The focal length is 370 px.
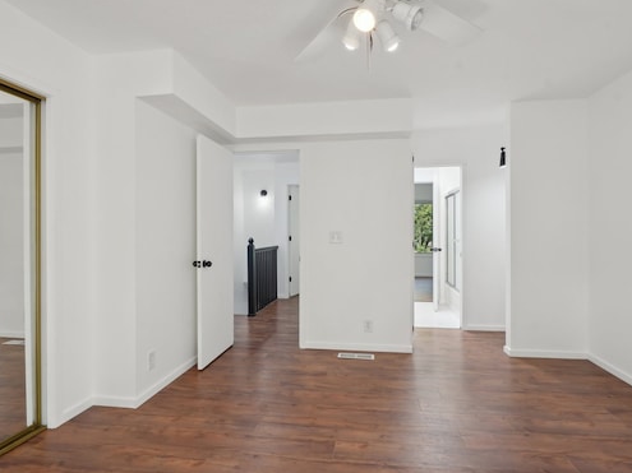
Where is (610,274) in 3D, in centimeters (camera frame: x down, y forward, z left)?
(32, 310, -246)

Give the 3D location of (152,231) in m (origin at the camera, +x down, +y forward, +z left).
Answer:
(-0.04, 2.72, 1.19)

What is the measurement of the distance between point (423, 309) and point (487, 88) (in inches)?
146

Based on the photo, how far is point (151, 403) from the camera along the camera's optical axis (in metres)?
2.58

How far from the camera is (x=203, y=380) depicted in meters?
2.98

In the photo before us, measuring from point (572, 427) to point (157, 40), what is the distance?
3.50 meters

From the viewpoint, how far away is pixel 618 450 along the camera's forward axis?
6.52 feet

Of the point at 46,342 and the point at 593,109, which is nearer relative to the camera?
the point at 46,342

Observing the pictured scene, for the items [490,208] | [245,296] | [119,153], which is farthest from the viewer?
[245,296]

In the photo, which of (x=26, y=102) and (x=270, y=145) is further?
(x=270, y=145)

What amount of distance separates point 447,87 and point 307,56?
5.25 feet

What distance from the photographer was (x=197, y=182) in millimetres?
3173

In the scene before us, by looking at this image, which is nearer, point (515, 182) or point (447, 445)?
point (447, 445)

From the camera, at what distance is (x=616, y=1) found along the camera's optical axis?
6.57ft

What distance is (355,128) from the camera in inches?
137

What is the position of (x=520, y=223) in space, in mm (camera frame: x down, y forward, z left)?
(-121, 3536, -1940)

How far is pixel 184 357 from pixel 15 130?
6.68 ft

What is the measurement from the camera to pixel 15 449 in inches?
80.3

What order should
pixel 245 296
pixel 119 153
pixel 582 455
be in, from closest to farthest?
pixel 582 455 → pixel 119 153 → pixel 245 296

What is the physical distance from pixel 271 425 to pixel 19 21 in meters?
2.70

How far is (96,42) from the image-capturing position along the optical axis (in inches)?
93.9

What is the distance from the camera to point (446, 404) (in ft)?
8.36

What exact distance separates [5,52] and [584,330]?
4758 mm
